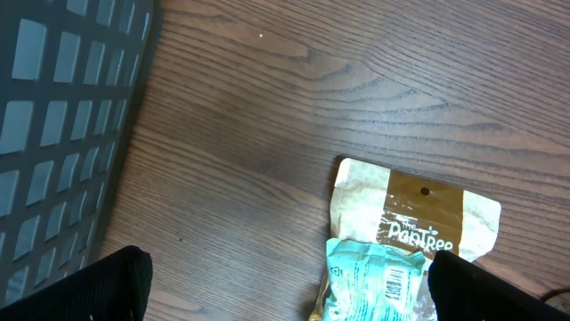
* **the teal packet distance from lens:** 24 cm
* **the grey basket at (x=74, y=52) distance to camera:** 15 cm
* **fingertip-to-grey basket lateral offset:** Left: 11 cm
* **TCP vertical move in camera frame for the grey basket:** Up
